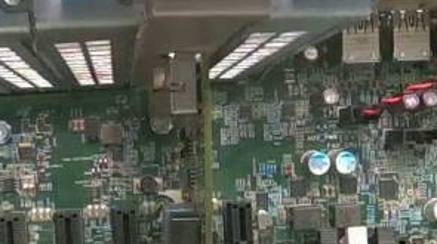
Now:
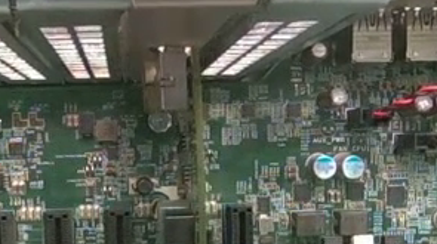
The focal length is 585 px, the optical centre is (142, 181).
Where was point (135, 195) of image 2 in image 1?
[140, 195]
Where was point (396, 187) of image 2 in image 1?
[387, 180]
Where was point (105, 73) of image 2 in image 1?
[110, 79]
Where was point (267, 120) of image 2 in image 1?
[263, 120]
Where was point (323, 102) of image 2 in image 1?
[316, 102]
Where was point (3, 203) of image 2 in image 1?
[15, 205]
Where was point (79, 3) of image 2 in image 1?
[91, 22]
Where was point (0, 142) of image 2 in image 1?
[10, 147]
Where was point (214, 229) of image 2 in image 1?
[216, 226]
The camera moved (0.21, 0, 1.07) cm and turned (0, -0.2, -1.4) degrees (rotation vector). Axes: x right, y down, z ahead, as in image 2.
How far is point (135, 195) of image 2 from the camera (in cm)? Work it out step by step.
Same point in image 1: (140, 195)
Lens distortion: small
Corrected for the turn = (140, 195) rotated by (0, 0.2, 1.4) degrees = (142, 195)
Shift in x = 142 - 135 = 7 px, too small to triangulate
Estimated depth ≈ 20.3 cm
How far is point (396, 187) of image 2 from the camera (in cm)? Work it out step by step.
Same point in image 1: (387, 180)
Lens distortion: small
Corrected for the turn = (387, 180) rotated by (0, 0.2, 1.4) degrees = (389, 186)
Shift in x = 389 - 396 = -7 px, too small to triangulate
Estimated depth ≈ 20.5 cm
